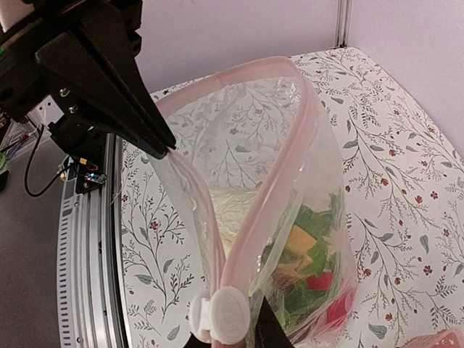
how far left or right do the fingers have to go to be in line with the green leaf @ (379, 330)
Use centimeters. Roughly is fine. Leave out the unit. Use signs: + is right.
20
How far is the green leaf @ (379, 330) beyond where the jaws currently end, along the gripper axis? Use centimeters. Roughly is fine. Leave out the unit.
7
